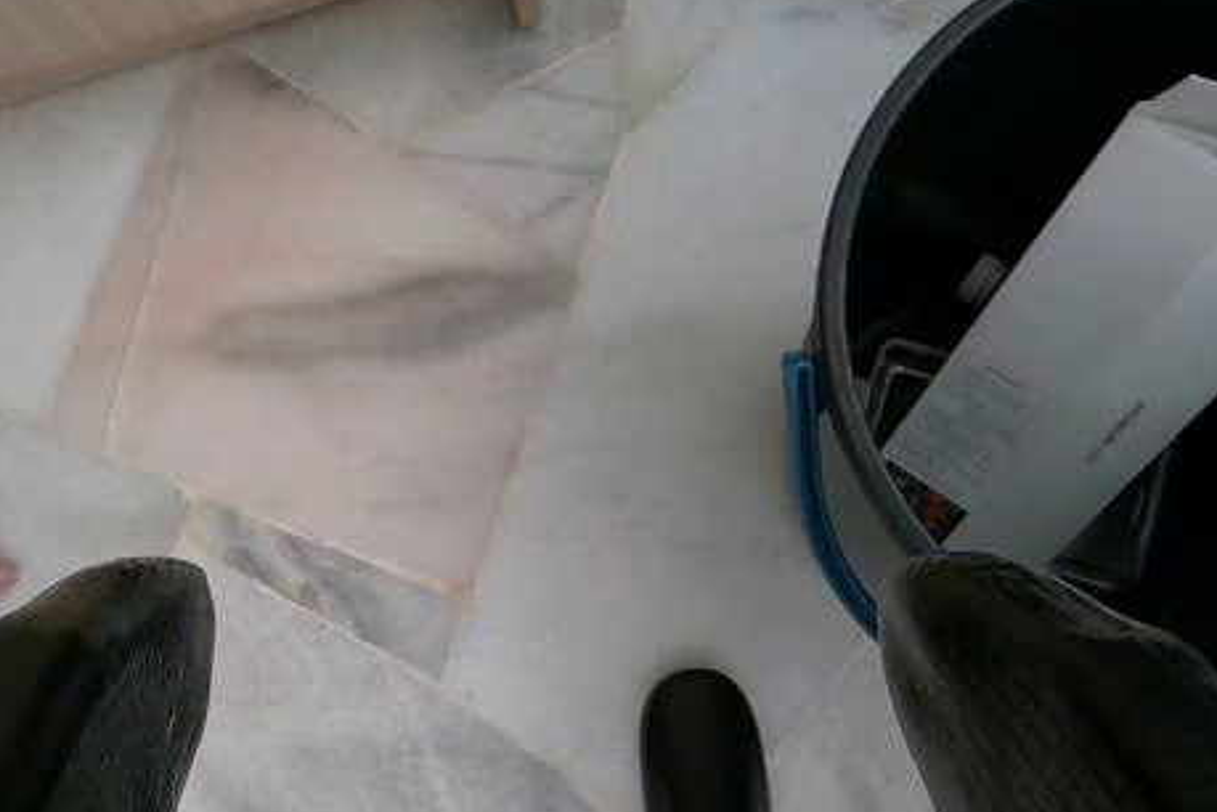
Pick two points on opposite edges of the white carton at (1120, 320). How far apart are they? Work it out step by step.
Real size ≈ 10.8 cm
Endpoints: (1030, 252), (1216, 392)
Apparent size = √((1216 - 1030)² + (392 - 252)²) = 233 px
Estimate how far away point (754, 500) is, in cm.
65.3
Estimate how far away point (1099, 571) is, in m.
0.606
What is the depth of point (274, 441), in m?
0.698
